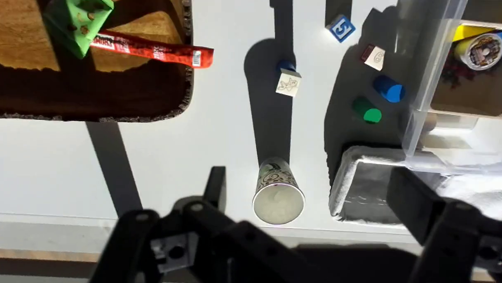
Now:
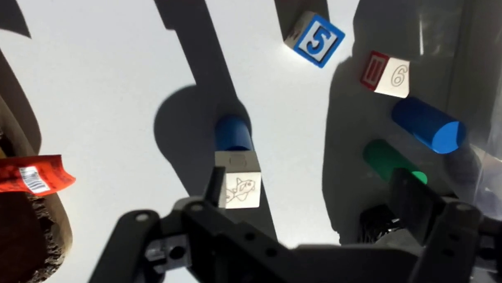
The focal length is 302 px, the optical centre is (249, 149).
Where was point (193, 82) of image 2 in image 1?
[273, 37]
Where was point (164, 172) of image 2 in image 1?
[241, 83]
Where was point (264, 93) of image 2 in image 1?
[307, 52]
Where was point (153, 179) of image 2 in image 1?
[234, 86]
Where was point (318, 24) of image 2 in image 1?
[344, 20]
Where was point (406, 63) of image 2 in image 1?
[383, 51]
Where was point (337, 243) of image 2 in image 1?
[325, 161]
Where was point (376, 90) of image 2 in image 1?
[365, 62]
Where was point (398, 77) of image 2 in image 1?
[378, 57]
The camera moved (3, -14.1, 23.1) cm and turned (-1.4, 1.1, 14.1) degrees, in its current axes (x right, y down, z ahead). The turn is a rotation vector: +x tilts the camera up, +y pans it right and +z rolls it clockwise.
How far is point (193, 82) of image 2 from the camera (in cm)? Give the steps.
Same point in image 1: (273, 37)
Lens distortion: small
With the camera's turn undone = (273, 37) rotated by (1.4, -1.1, -14.1) degrees = (238, 27)
Shift in y = 27 − 82 = -55 px
Pixels from centre = 27 − 149 = -122 px
Depth = (focal length × move down − pixels from centre × move ahead) / shift = (302 × (-14.1) − (-122) × 23.1) / (-55) = (-4258.2 − (-2818.2)) / (-55) = -1440 / (-55) = 26.2 cm
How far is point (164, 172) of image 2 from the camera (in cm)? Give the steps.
Same point in image 1: (241, 83)
Lens distortion: small
With the camera's turn undone = (241, 83) rotated by (1.4, -1.1, -14.1) degrees = (218, 80)
Shift in y = 80 − 172 = -92 px
Pixels from centre = 80 − 149 = -69 px
Depth = (focal length × move down − pixels from centre × move ahead) / shift = (302 × (-14.1) − (-69) × 23.1) / (-92) = (-4258.2 − (-1593.9)) / (-92) = -2664.3 / (-92) = 29.0 cm
